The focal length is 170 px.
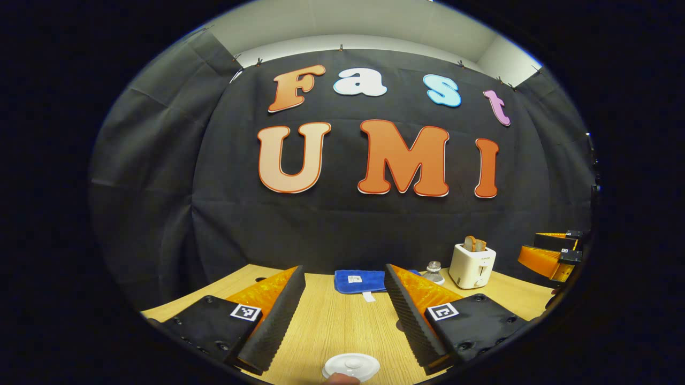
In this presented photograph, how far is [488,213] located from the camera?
0.548m

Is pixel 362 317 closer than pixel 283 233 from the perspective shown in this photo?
Yes

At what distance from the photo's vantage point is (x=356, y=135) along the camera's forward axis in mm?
613

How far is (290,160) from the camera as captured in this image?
63.1 centimetres

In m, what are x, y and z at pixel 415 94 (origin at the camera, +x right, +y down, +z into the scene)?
(0.332, -0.534, 0.615)

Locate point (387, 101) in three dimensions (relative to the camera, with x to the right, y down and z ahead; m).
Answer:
(0.189, -0.459, 0.615)

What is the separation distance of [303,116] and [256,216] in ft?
1.665

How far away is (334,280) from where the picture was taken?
0.615 meters

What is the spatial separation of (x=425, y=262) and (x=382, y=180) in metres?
0.428

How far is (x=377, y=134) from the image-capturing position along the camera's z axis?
1.963ft

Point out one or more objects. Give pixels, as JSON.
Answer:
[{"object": "white round teacup lid", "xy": [350, 366]}]

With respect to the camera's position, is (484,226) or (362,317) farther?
(484,226)

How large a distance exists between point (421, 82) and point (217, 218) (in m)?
1.225

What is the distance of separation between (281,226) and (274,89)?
2.395 ft

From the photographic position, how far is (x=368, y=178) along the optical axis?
1.997 ft

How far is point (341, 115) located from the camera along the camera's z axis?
2.031 feet

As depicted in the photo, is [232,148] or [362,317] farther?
[232,148]

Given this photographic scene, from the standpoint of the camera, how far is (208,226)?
584 millimetres
